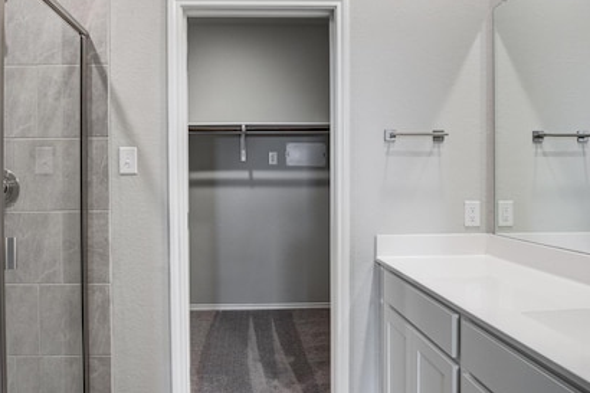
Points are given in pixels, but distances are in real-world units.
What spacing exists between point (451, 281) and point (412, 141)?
2.27 feet

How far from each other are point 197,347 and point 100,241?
1449mm

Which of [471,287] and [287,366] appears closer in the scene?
[471,287]

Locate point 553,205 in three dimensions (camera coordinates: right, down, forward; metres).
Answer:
(1.00, 0.03, 1.62)

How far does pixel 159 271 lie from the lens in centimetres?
175

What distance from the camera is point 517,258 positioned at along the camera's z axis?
69.9 inches

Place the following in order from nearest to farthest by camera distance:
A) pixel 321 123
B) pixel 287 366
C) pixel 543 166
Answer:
pixel 543 166 < pixel 287 366 < pixel 321 123

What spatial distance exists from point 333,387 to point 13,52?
195cm

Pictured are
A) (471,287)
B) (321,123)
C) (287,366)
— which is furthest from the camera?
(321,123)

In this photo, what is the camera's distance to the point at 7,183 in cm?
124

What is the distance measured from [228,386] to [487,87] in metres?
2.15

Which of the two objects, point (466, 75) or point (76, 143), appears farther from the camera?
point (466, 75)

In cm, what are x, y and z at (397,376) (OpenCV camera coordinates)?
(41, 74, 168)

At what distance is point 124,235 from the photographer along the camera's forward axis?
1724mm

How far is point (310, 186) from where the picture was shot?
3605 millimetres

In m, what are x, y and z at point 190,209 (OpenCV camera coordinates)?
(-0.98, 0.12, 3.47)

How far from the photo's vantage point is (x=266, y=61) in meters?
3.38

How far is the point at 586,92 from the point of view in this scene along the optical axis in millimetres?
1431

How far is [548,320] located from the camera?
1172mm

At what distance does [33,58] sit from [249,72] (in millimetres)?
2177

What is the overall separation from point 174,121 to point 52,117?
0.50 m

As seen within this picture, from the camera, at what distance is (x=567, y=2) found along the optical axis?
150cm

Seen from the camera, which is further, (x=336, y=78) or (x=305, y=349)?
(x=305, y=349)
